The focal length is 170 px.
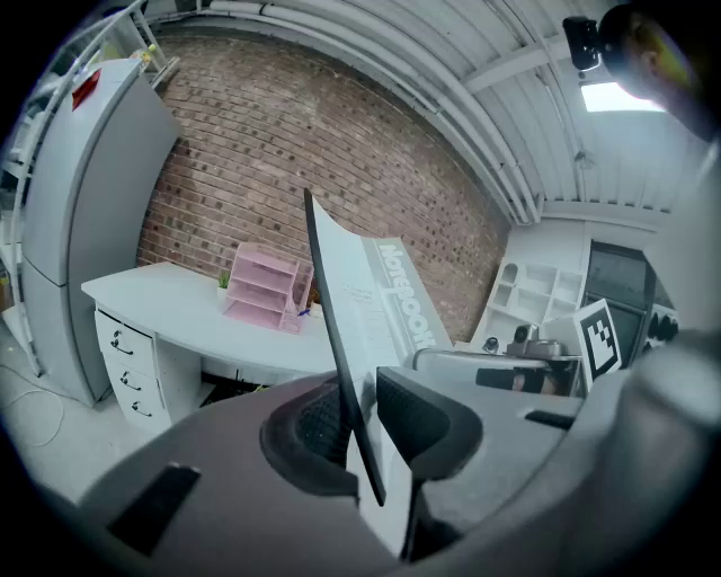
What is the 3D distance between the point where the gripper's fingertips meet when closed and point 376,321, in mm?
34

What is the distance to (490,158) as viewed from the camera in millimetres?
1093

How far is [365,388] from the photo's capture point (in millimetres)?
100

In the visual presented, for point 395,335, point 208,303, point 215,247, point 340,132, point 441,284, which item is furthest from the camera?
point 441,284

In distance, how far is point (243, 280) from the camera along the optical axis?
0.534 m

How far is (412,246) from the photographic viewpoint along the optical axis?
1.287m

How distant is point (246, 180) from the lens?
29.27 inches

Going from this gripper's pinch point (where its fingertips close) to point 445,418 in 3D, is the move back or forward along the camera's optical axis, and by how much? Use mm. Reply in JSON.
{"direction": "back", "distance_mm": 57}

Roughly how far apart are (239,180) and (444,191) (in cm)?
152.4

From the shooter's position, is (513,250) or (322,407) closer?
(322,407)

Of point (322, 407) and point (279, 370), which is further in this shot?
point (279, 370)

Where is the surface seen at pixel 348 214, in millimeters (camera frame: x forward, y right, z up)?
(1030, -87, 448)

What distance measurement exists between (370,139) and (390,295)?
127.7 centimetres

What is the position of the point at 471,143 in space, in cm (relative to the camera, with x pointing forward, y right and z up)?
(111.0, 98.7, 128.2)

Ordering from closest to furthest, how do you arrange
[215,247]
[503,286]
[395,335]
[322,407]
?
[322,407] < [395,335] < [215,247] < [503,286]

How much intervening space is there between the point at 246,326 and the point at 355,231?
82.4 cm

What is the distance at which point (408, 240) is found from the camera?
125.8 cm

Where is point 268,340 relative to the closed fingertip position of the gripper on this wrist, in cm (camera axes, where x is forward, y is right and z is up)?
(43.7, -34.3, -14.7)

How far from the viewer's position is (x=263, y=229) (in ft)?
2.799

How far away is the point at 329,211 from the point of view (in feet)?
3.207

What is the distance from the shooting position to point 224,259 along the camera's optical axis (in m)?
0.800

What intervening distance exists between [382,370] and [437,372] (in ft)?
0.161

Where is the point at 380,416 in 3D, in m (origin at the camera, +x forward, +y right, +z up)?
(0.098, 0.012, -0.089)

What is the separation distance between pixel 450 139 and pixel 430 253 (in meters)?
1.117

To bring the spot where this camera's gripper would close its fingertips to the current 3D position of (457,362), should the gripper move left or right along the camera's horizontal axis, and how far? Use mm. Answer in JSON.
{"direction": "right", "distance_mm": 63}

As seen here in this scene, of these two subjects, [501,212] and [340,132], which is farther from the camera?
[501,212]

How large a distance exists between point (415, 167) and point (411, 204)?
30.6cm
